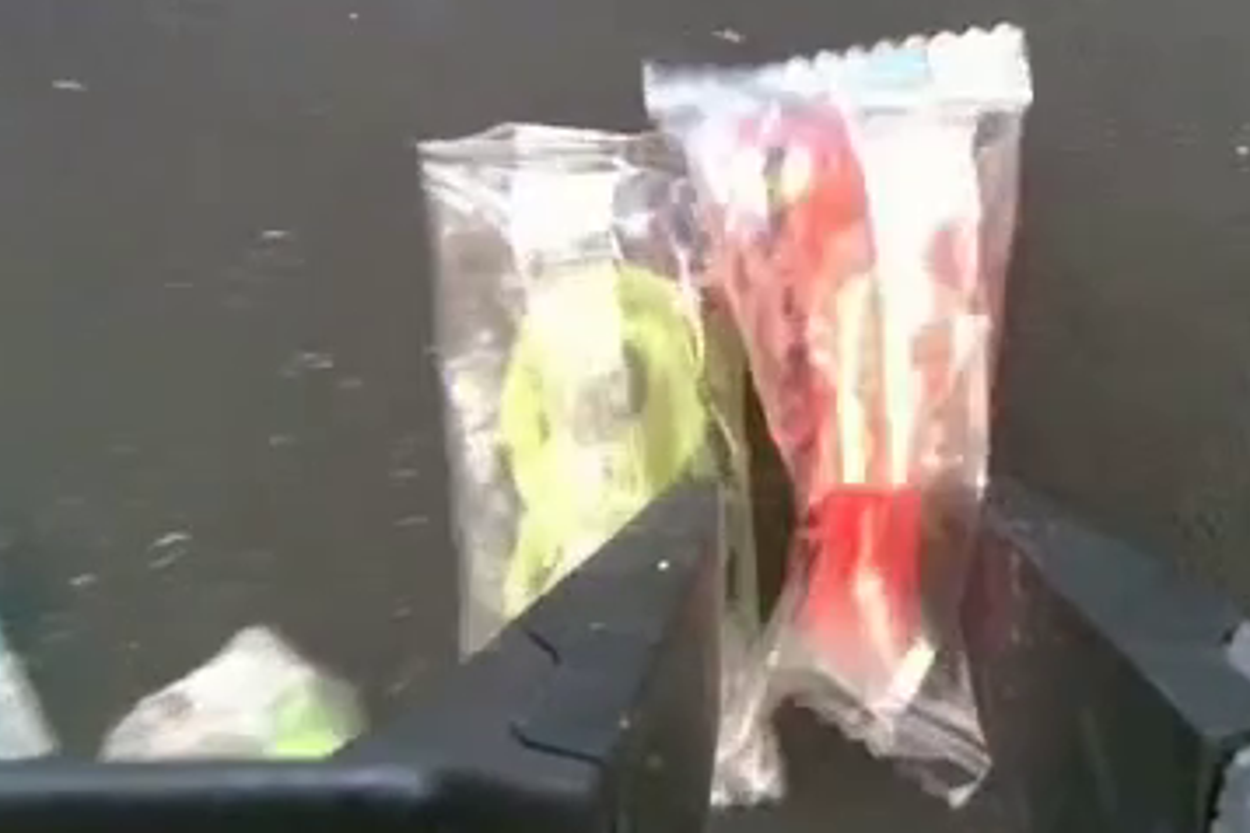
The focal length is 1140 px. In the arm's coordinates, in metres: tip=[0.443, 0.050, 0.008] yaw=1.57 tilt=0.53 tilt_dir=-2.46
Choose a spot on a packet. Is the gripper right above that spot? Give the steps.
Packet: pixel (589, 351)
Where the gripper would land: (857, 522)
Gap right in the picture: about -0.024 m
Gap up in the picture: about 0.017 m
Picture right, in the arm's axes = (cos(yaw), sin(yaw)) = (cos(1.57), sin(1.57)) = (0.001, 1.000)
Picture up, in the arm's axes = (-sin(yaw), cos(yaw)) = (-1.000, 0.001)
Move = gap right * picture right + gap up * picture up = -0.024 * (0.001, 1.000) + 0.017 * (-1.000, 0.001) = (-0.017, -0.024) m
New position = tip + move = (0.443, 0.050) + (-0.017, -0.024) = (0.426, 0.026) m
Length of the move = sqrt((-0.017)^2 + (-0.024)^2) = 0.029 m
Lined up (within 0.02 m)? 0.029 >= 0.02, so no
